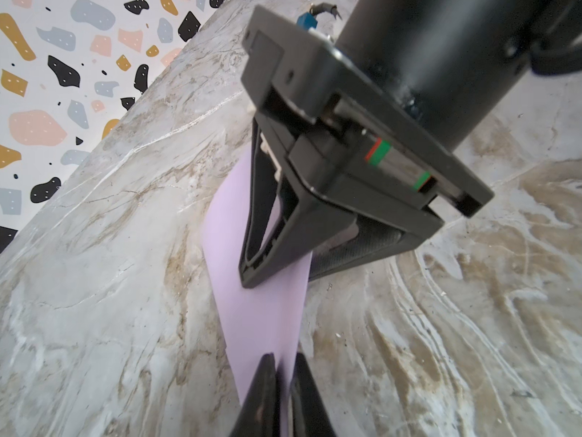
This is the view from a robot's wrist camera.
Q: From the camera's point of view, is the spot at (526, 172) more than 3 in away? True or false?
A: True.
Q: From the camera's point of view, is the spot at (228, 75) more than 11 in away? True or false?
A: True.
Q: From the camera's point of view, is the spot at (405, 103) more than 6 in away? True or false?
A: False.
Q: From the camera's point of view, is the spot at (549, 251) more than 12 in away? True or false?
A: False.
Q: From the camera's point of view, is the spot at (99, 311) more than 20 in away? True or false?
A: False.
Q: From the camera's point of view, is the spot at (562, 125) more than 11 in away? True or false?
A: False.
